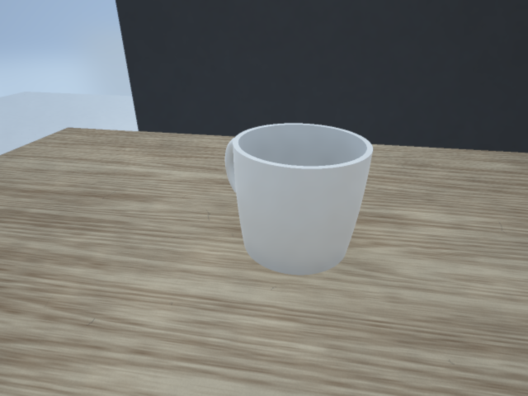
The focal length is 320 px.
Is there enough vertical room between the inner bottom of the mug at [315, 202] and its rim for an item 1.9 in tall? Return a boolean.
True

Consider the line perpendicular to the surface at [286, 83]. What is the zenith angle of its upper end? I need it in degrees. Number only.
90

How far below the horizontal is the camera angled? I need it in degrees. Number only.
28

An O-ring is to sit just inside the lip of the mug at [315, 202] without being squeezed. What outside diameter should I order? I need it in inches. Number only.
3.6

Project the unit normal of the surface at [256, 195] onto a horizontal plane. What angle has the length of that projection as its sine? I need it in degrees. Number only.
88

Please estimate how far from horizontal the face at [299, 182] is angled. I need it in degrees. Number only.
89

